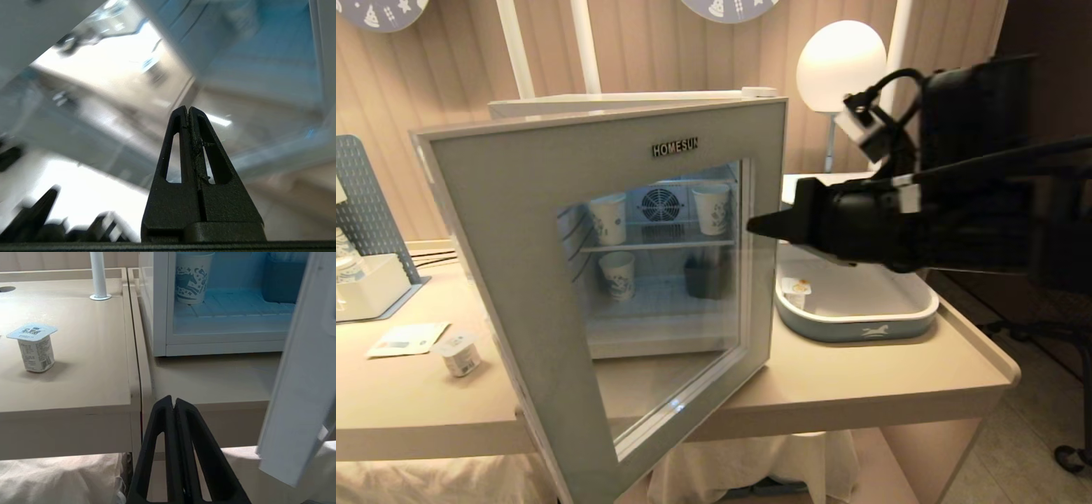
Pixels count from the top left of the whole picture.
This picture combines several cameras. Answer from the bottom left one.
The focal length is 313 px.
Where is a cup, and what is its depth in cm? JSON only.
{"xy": [33, 346], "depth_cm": 48.8}
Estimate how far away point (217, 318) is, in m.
0.56
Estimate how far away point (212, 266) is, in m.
0.65
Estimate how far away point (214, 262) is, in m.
0.65
